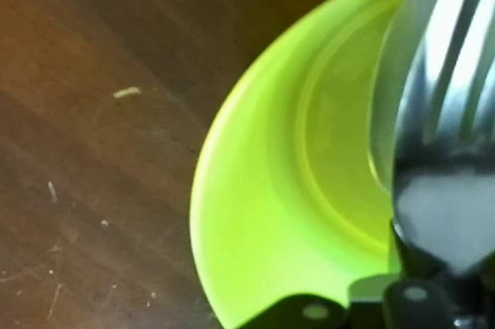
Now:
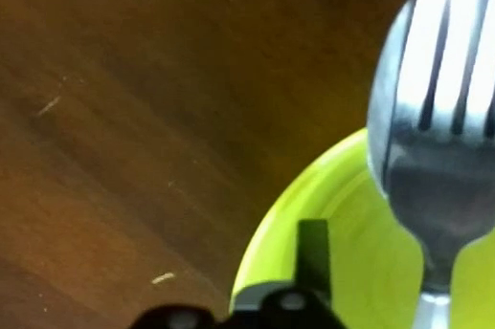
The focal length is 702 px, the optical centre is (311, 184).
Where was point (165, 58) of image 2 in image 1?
out of view
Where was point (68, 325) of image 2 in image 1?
[14, 131]
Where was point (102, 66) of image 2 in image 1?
out of view
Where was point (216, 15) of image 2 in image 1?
out of view
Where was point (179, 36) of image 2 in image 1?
out of view
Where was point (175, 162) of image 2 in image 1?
out of view
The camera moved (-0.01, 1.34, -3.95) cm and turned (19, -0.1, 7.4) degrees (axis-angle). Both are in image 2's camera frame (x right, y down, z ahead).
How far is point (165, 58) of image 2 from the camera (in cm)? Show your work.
Match in image 1: out of view, so can't triangulate
Estimated depth ≈ 20.0 cm
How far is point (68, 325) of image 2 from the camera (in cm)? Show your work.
Match in image 1: (14, 131)
Lens distortion: small
With the camera's turn undone = (14, 131) rotated by (-19, 0.1, -7.4) degrees = (15, 408)
Shift in y = 408 - 325 = 83 px
Pixels from centre = 408 - 184 = 224 px
Depth = (focal length × move down - pixels from centre × move ahead) / shift = (702 × 1.34 - 224 × (-3.95)) / 83 = (940.68 - (-884.8)) / 83 = 1825.48 / 83 = 22.0 cm
